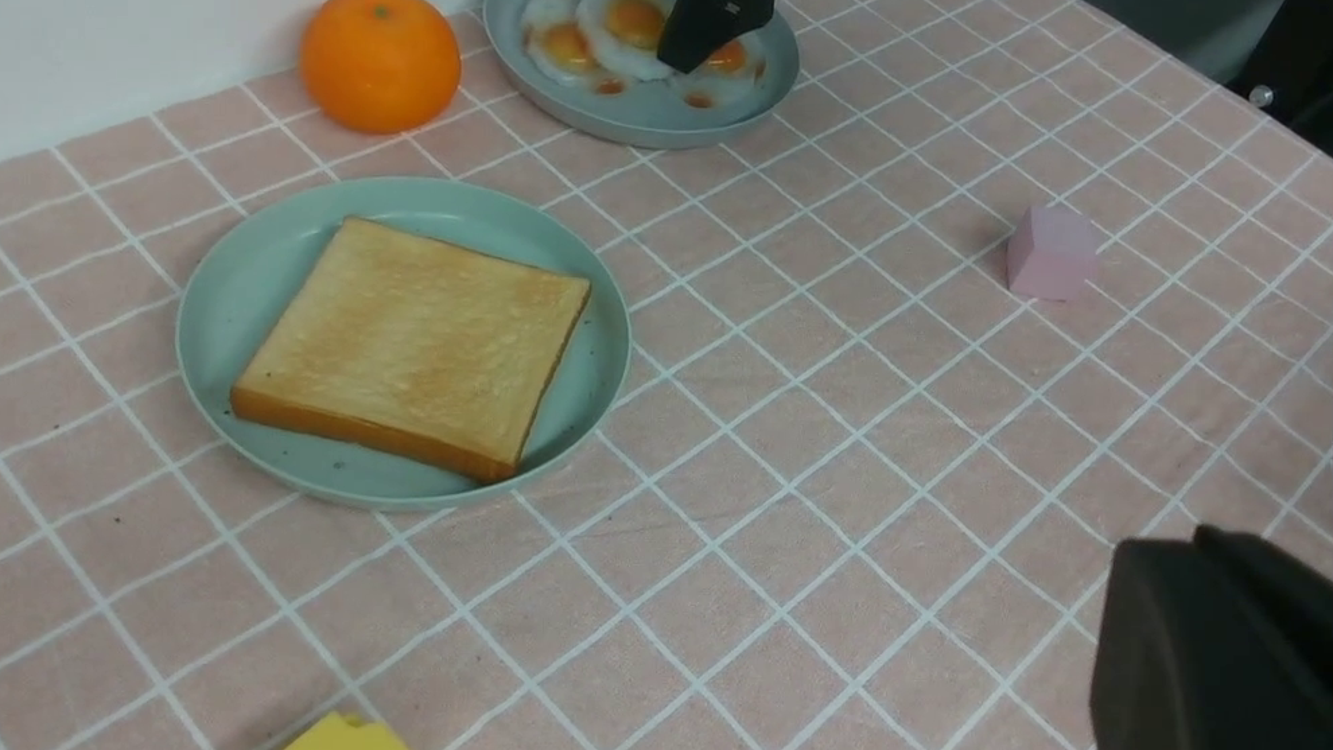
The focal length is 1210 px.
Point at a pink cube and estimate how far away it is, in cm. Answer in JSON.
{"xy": [1053, 249], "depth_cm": 66.3}
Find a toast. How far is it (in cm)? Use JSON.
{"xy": [407, 357], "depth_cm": 52.0}
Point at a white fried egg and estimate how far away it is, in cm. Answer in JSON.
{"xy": [556, 43], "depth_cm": 72.0}
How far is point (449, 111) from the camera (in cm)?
69.1
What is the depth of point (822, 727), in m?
0.474
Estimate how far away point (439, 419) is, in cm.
50.3
